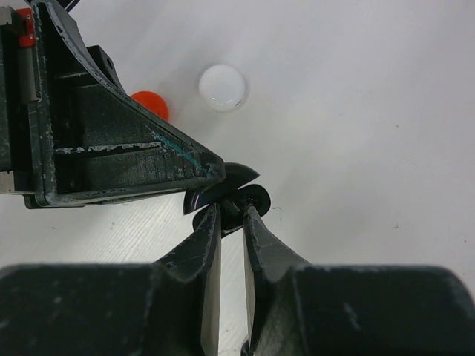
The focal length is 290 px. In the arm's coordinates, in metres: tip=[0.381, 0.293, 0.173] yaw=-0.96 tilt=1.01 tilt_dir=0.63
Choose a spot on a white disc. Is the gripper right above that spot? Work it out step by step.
White disc: at (221, 83)
Spot straight below the gripper: (234, 211)
Offset right in the picture ≈ -0.019 m
Offset up in the picture ≈ 0.135 m
Picture right, in the arm's axes = (cos(yaw), sin(yaw)) = (cos(-0.96), sin(-0.96)) = (0.574, -0.819)
Picture up, in the arm's axes = (-sin(yaw), cos(yaw)) = (0.819, 0.574)
Move = offset right * picture right + offset up * picture up = -0.019 * (0.574, -0.819) + 0.135 * (0.819, 0.574) = (0.100, 0.093) m
Target = tip + move = (0.381, 0.293) + (0.100, 0.093) = (0.481, 0.386) m
Distance to move = sqrt(0.100^2 + 0.093^2) = 0.137 m
Lined up (within 0.02 m)? 0.137 >= 0.02, so no
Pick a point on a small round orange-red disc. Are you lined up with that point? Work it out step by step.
Small round orange-red disc: at (149, 99)
Spot straight below the gripper: (234, 211)
Offset right in the picture ≈ -0.096 m
Offset up in the picture ≈ 0.120 m
Picture right, in the arm's axes = (cos(yaw), sin(yaw)) = (cos(-0.96), sin(-0.96)) = (0.574, -0.819)
Picture up, in the arm's axes = (-sin(yaw), cos(yaw)) = (0.819, 0.574)
Move = offset right * picture right + offset up * picture up = -0.096 * (0.574, -0.819) + 0.120 * (0.819, 0.574) = (0.043, 0.148) m
Target = tip + move = (0.381, 0.293) + (0.043, 0.148) = (0.424, 0.441) m
Distance to move = sqrt(0.043^2 + 0.148^2) = 0.154 m
Lined up (within 0.02 m)? 0.154 >= 0.02, so no
